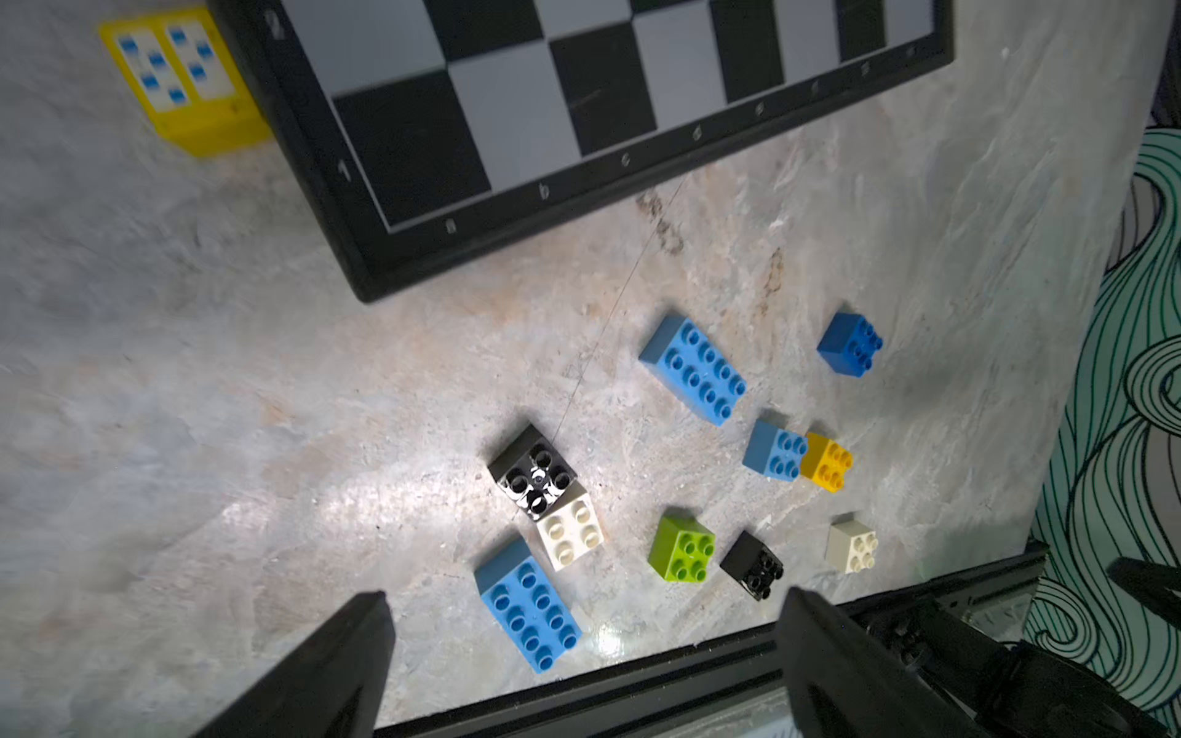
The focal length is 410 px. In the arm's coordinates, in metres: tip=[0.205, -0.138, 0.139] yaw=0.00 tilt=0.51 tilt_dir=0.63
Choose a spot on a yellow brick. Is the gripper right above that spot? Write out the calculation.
Yellow brick: pixel (826, 462)
Where the gripper would land: (477, 438)
Offset right in the picture ~ 0.245 m
Offset up in the picture ~ -0.045 m
Picture right, in the arm's axes = (cos(yaw), sin(yaw)) = (cos(0.00), sin(0.00)) = (1.000, 0.000)
Picture up, in the arm's axes = (-sin(yaw), cos(yaw)) = (0.000, 1.000)
Move = offset right * picture right + offset up * picture up = 0.245 * (1.000, 0.000) + (-0.045) * (0.000, 1.000) = (0.245, -0.045) m
New position = tip + move = (0.205, -0.138) + (0.245, -0.045) = (0.450, -0.183) m
Distance to move = sqrt(0.245**2 + (-0.045)**2) = 0.249 m
Lined up (within 0.02 m)? 0.249 >= 0.02, so no
